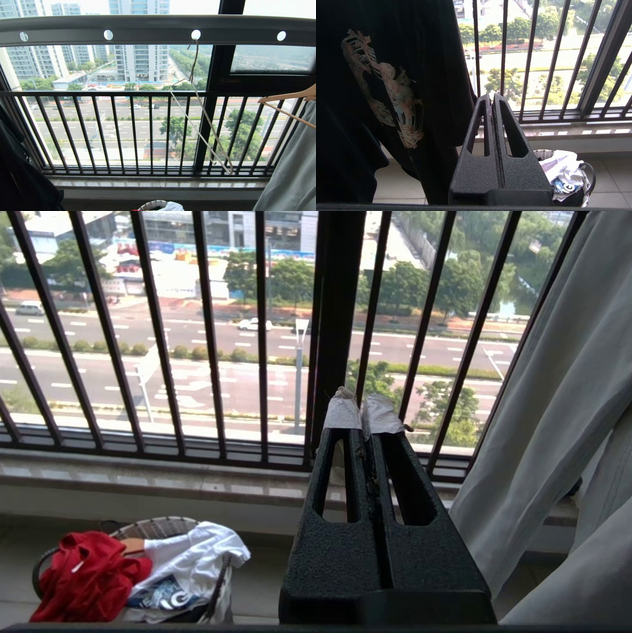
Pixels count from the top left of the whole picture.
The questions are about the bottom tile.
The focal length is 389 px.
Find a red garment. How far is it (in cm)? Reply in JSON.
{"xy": [87, 577], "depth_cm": 76.6}
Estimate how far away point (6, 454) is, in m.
1.201
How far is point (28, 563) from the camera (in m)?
1.220
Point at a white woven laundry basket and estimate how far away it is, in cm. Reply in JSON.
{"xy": [150, 529], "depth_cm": 98.8}
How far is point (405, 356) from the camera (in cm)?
100.1
